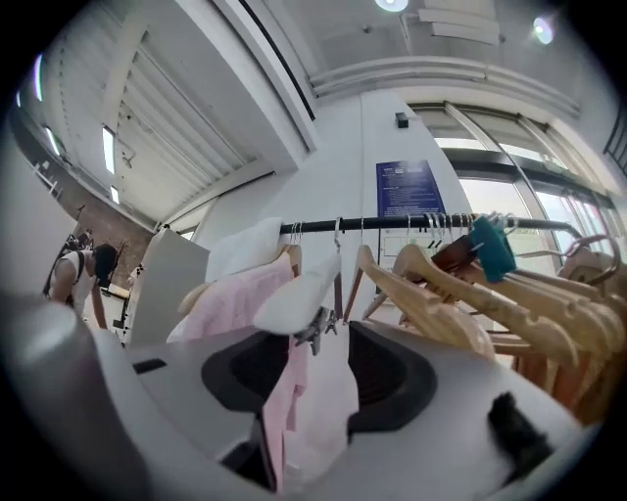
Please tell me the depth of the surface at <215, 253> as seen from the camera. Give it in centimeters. 35 cm
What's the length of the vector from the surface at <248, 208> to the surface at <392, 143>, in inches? 49 in
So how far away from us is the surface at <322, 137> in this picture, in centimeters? 129 cm
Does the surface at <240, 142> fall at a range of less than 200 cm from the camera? yes
